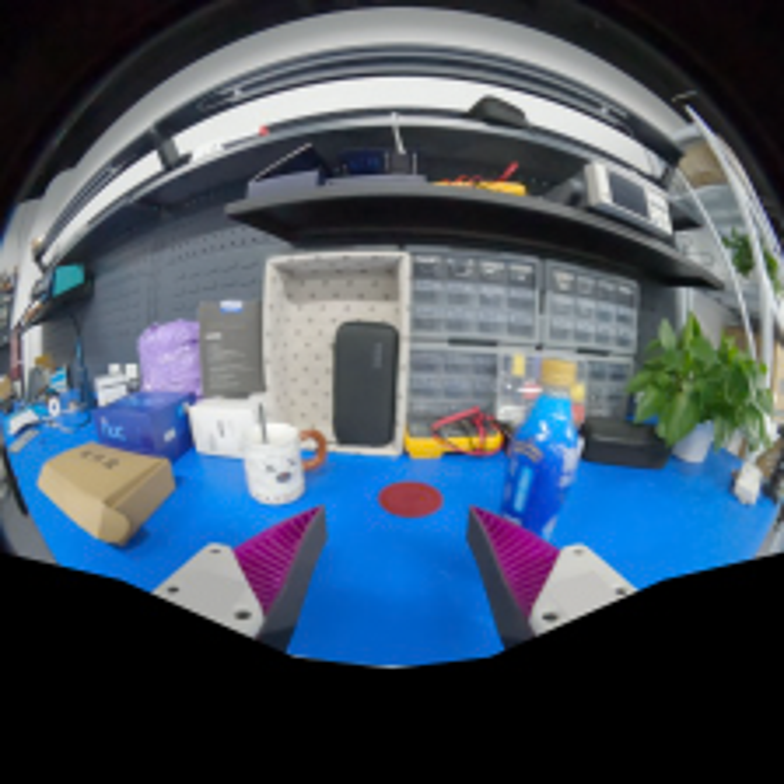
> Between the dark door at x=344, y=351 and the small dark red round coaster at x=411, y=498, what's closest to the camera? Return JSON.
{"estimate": "small dark red round coaster"}
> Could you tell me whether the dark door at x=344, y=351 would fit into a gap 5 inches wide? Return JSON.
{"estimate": true}
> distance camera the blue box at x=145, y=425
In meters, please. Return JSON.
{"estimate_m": 0.380}
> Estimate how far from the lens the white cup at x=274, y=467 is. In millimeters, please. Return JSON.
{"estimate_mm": 355}
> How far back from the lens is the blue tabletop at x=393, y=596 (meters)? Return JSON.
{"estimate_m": 0.239}
